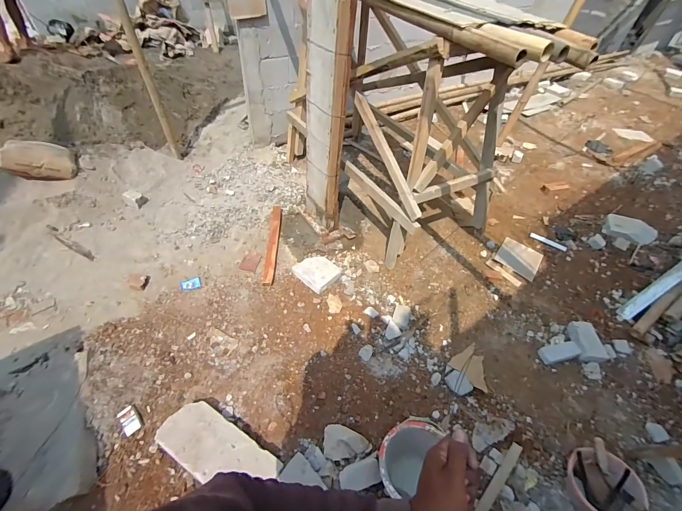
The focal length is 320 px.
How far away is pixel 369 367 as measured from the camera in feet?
5.27

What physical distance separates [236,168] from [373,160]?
1.16 meters

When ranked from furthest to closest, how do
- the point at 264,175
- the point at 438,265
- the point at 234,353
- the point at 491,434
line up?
the point at 264,175
the point at 438,265
the point at 234,353
the point at 491,434

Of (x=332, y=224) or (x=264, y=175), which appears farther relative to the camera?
(x=264, y=175)

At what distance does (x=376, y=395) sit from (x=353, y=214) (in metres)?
1.33

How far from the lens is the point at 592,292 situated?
2033mm

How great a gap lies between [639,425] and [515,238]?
1270 millimetres

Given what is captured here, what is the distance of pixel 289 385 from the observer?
1519 mm

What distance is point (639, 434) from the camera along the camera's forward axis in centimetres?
142.8

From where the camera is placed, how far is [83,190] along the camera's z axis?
2209mm

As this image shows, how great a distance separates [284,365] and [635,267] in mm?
2413

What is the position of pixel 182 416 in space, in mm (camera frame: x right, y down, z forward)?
(-658, 671, 1328)

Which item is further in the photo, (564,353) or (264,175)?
(264,175)

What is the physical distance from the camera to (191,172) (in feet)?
8.51

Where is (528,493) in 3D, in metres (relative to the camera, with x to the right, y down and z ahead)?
(0.755, 0.957, 1.285)

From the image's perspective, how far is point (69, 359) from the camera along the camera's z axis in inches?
62.64

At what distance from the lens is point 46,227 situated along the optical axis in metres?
2.04

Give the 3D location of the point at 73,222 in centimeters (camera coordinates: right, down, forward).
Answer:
(-178.0, -22.0, 212.7)

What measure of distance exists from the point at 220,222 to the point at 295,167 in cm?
84.5

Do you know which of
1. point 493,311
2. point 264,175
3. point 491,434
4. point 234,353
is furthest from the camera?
point 264,175

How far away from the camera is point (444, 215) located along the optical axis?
2396 millimetres

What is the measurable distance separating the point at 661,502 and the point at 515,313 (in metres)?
0.91

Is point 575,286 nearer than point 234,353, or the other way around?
point 234,353
